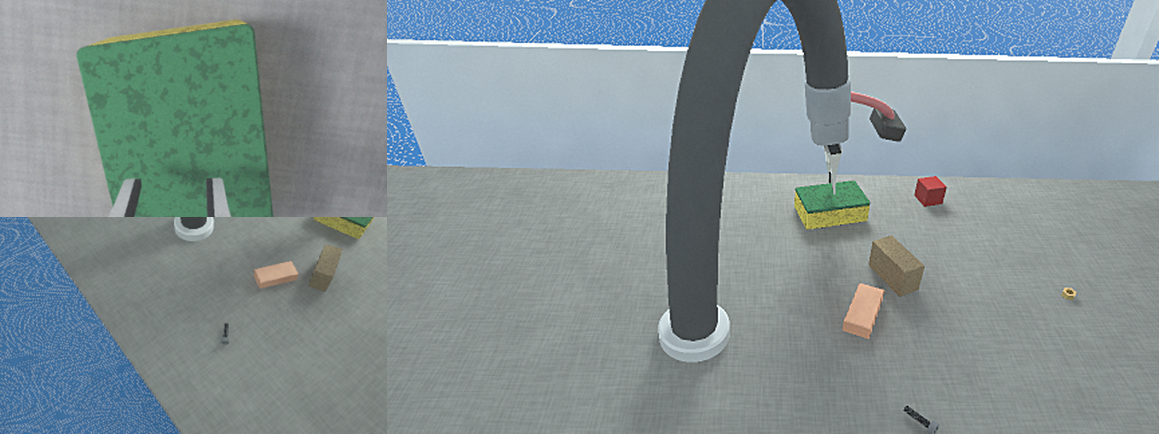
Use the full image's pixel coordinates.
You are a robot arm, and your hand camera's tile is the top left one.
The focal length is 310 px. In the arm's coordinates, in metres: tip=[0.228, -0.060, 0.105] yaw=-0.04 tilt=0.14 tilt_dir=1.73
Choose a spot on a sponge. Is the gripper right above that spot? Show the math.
Sponge: pixel (182, 125)
Going straight down, the gripper lands at: (177, 165)
Offset right in the image ≈ 0.003 m
Offset up in the image ≈ 0.018 m
Image right, in the arm's axes = (cos(yaw), sin(yaw)) = (cos(-0.04), sin(-0.04)) = (0.999, -0.040)
Image up, in the arm's axes = (-sin(yaw), cos(yaw)) = (0.040, 0.999)
Move = offset right · image right + offset up · image up = 0.003 · (0.999, -0.040) + 0.018 · (0.040, 0.999) = (0.004, 0.018) m
New position = tip + move = (0.228, -0.060) + (0.004, 0.018) = (0.232, -0.042) m
Distance to move = √(0.004² + 0.018²) = 0.018 m
Lined up (within 0.02 m)? 0.018 < 0.02, so yes
